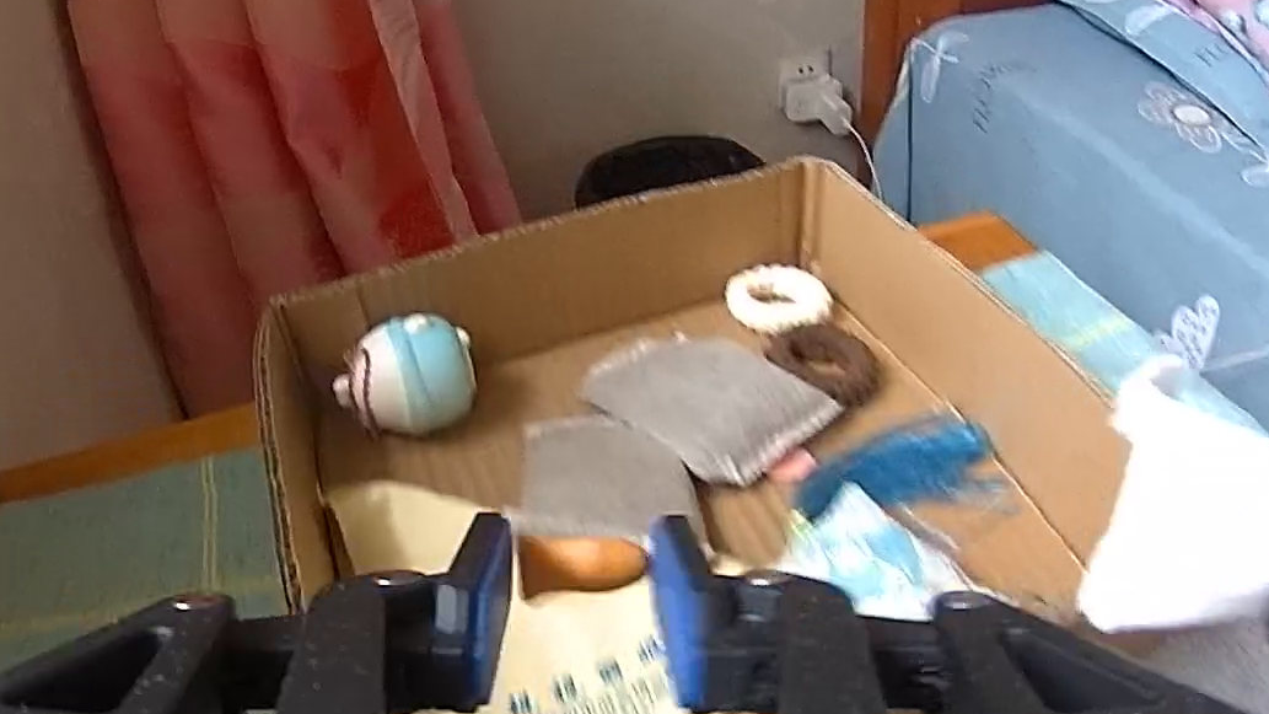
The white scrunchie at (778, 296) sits 41 cm from the camera.
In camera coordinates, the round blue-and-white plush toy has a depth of 34 cm.
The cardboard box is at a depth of 39 cm.
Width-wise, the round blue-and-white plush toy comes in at 5 cm.
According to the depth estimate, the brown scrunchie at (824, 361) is 36 cm from the camera.
